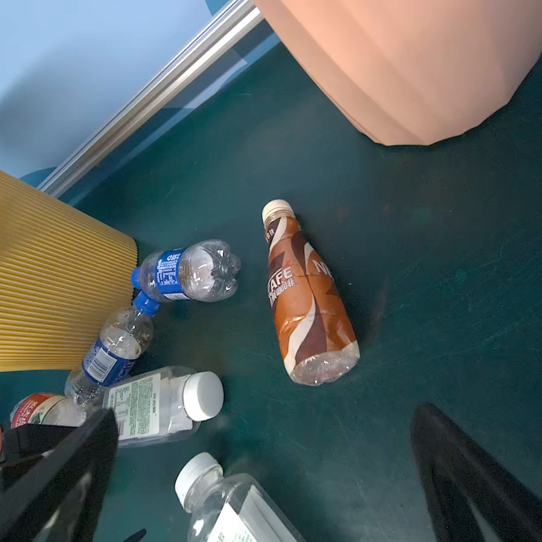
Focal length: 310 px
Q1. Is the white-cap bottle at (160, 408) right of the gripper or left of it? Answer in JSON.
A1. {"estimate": "left"}

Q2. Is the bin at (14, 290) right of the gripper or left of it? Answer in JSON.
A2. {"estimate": "left"}

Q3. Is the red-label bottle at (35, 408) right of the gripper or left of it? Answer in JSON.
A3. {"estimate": "left"}

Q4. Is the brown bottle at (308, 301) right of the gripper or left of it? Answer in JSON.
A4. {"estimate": "right"}

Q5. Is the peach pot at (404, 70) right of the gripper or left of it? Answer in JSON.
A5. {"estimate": "right"}

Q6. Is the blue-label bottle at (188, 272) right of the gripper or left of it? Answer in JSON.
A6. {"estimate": "left"}

